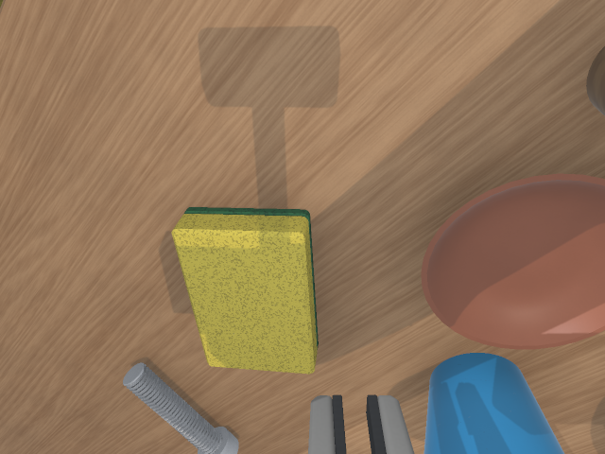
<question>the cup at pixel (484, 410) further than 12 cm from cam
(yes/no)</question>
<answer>Yes</answer>
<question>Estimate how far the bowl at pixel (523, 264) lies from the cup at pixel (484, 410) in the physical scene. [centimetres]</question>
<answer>~8.3 cm</answer>
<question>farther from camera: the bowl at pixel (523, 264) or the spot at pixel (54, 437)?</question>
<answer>The spot at pixel (54, 437)</answer>
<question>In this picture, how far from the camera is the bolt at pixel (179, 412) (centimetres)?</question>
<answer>~34.0 cm</answer>
